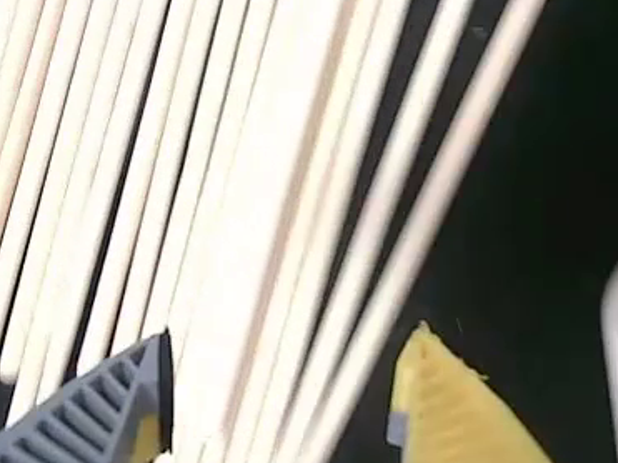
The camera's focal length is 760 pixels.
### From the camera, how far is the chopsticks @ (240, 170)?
17.5cm.

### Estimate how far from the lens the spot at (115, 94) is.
17.5cm.

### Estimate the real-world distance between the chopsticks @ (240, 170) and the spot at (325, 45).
3.4cm.

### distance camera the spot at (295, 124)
17.5cm.

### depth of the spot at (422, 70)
17.7cm.

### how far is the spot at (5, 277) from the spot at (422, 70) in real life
10.8cm.

